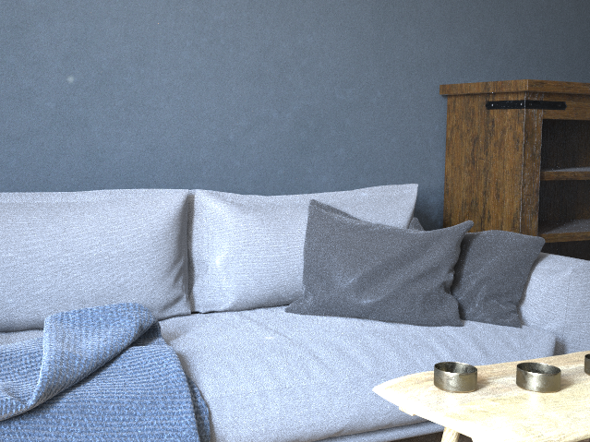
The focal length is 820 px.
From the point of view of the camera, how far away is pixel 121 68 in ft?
8.57

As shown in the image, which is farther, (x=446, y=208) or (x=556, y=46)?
(x=556, y=46)

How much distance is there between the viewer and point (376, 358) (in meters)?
2.17

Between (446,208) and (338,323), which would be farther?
(446,208)

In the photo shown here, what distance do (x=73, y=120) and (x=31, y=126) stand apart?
13cm

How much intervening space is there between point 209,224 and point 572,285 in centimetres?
109

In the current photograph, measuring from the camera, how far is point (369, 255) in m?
2.44

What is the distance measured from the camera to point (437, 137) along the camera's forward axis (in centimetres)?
332

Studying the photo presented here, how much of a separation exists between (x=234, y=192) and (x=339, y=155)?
459 mm

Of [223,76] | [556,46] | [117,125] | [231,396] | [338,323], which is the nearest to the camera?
[231,396]

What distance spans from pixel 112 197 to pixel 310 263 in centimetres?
62

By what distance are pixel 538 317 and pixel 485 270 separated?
22cm

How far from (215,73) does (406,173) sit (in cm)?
91

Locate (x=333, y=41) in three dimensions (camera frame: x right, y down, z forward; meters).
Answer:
(0.14, -0.66, 3.02)

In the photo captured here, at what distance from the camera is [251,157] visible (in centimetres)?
289

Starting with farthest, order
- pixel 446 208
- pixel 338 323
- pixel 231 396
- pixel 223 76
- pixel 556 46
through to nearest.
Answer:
1. pixel 556 46
2. pixel 446 208
3. pixel 223 76
4. pixel 338 323
5. pixel 231 396

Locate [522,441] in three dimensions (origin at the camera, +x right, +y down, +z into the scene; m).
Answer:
(0.32, 0.31, 1.20)

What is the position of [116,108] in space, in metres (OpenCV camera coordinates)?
(-0.58, -0.37, 2.62)

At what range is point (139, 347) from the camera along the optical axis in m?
1.94

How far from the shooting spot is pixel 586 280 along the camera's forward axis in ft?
8.23

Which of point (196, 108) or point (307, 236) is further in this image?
point (196, 108)

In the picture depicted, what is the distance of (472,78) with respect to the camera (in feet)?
11.1

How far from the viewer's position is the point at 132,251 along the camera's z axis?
229cm
